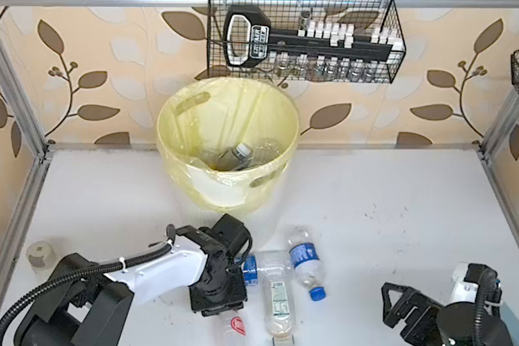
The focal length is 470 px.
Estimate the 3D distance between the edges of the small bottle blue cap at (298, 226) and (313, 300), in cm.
16.1
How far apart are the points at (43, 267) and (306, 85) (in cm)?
70.5
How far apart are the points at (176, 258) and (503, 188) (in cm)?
96.0
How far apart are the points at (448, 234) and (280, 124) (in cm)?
46.0
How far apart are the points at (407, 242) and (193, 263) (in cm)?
58.8
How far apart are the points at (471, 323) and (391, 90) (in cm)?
71.9
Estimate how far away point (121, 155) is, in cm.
121.8
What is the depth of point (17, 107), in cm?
114.6
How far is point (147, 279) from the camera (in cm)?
55.7
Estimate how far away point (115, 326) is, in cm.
49.6
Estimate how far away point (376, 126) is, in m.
1.212
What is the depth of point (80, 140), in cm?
126.0
